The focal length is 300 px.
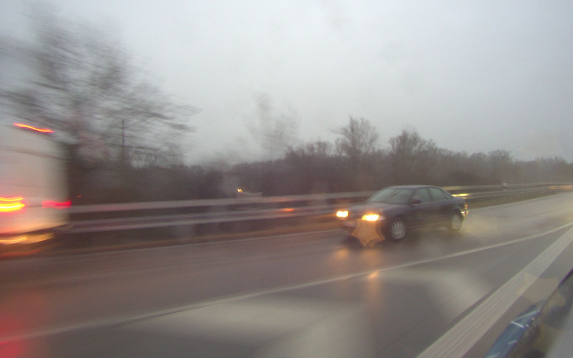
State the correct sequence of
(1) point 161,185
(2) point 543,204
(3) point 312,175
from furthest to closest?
(2) point 543,204 > (3) point 312,175 > (1) point 161,185

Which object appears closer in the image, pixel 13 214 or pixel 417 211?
pixel 13 214

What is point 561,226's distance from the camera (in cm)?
920

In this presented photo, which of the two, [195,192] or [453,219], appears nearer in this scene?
[453,219]

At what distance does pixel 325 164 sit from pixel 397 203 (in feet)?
28.1

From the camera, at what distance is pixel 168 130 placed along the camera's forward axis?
15.4 metres

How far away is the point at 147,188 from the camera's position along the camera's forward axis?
1296 cm

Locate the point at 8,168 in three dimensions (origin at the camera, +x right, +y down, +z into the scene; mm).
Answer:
(-4603, -111, 4965)

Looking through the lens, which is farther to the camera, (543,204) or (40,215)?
(543,204)

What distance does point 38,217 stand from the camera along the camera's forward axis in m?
5.20

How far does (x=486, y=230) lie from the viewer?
28.3 feet

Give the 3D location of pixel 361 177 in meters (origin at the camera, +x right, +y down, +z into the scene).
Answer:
(4.63, 0.09, 17.39)

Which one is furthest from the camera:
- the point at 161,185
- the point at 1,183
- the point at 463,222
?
the point at 161,185

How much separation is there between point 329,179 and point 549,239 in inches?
387

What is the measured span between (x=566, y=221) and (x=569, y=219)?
89 centimetres

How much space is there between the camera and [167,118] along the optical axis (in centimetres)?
1635

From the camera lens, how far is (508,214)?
12.4 metres

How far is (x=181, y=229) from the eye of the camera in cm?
1290

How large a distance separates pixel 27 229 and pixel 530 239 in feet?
35.0

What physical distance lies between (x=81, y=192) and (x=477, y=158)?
241ft

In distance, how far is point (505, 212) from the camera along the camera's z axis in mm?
13183

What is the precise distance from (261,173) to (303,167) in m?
3.51

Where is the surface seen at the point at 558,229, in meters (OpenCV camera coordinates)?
(8.15, 1.53, 8.74)
